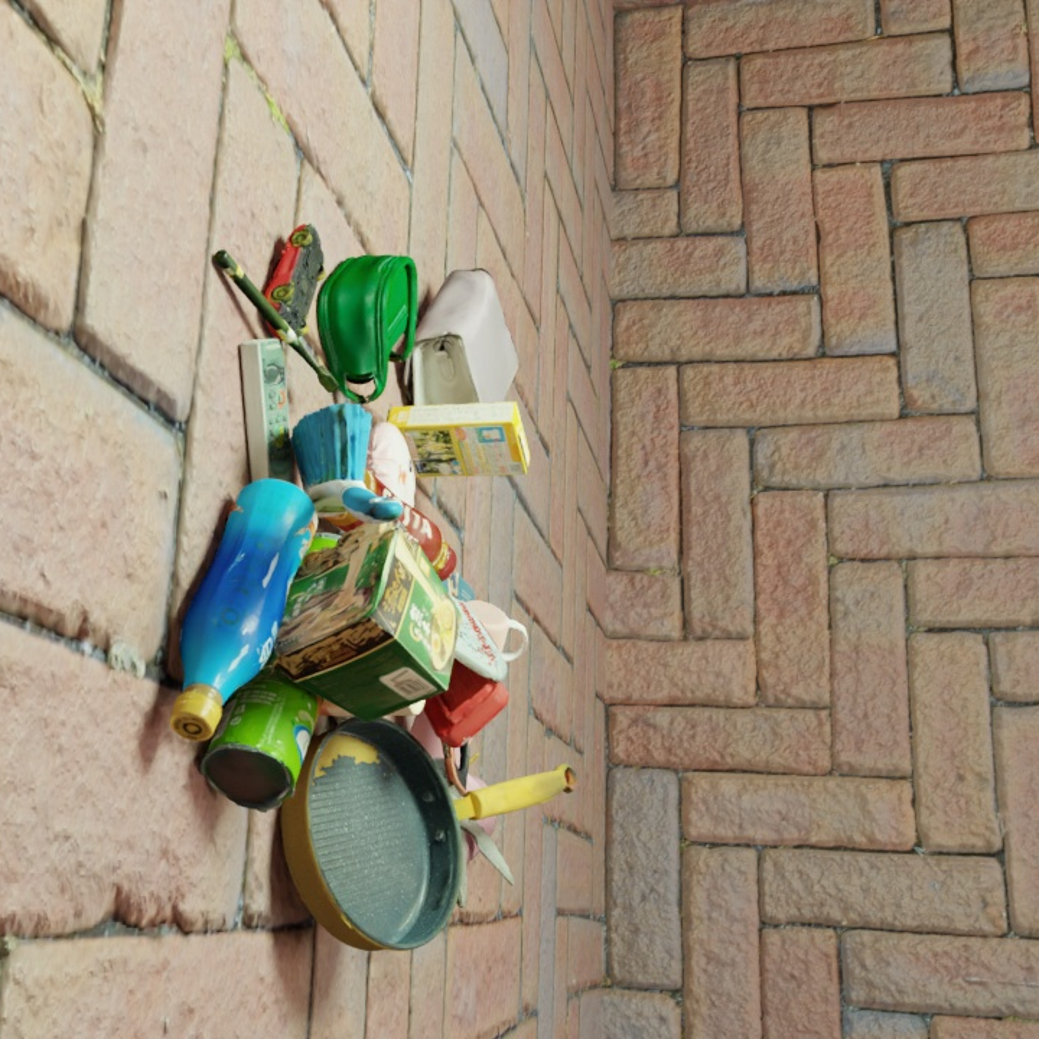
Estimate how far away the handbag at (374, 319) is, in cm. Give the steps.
Edge pixels: (366, 254), (366, 402)
Physical size parallel to the image plane ~ 13.9 cm
Size in the image = 402 - 254 = 148 px
Focal length ~ 1320 px
Depth = focal length * physical size / size in the image = 1320 * 13.9 / 148 = 124.0 cm
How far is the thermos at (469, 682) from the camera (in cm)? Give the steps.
Edge pixels: (494, 605), (450, 746)
Physical size parallel to the image plane ~ 15.6 cm
Size in the image = sqrt((494 - 450)**2 + (746 - 605)**2) = 148 px
Depth = focal length * physical size / size in the image = 1320 * 15.6 / 148 = 139.1 cm
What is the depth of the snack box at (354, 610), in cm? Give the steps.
Edge pixels: (366, 523), (368, 720)
Physical size parallel to the image plane ~ 14.3 cm
Size in the image = sqrt((368 - 366)**2 + (720 - 523)**2) = 197 px
Depth = focal length * physical size / size in the image = 1320 * 14.3 / 197 = 95.8 cm
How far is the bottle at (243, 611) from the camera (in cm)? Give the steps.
Edge pixels: (281, 478), (188, 739)
Physical size parallel to the image plane ~ 19.4 cm
Size in the image = sqrt((281 - 188)**2 + (739 - 478)**2) = 277 px
Depth = focal length * physical size / size in the image = 1320 * 19.4 / 277 = 92.4 cm
